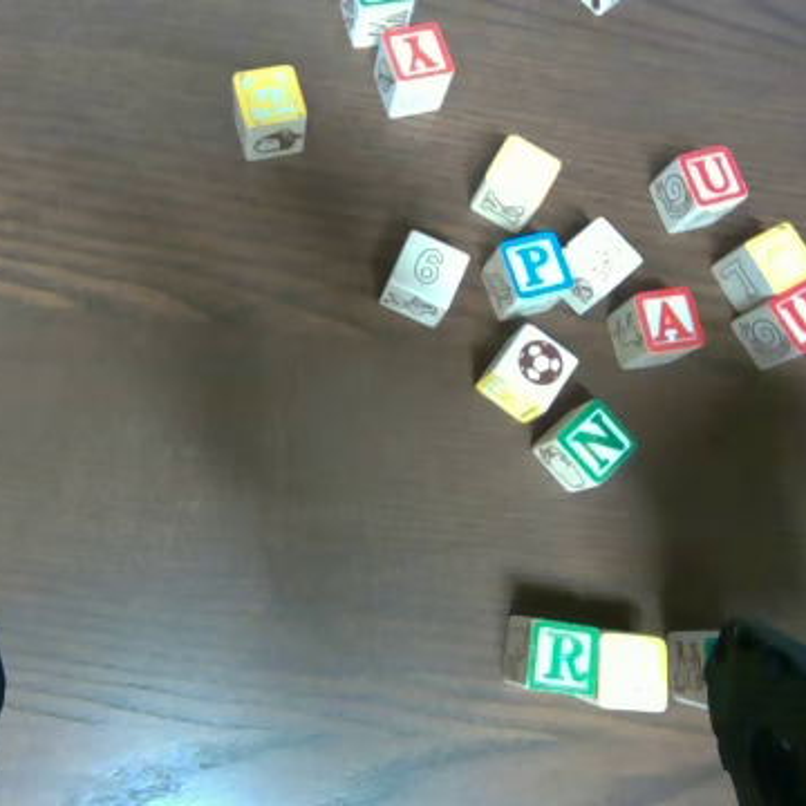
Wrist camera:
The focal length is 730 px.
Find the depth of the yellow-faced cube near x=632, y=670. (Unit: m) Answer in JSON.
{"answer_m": 0.301}
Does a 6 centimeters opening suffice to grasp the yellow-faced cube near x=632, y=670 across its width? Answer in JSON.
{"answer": true}
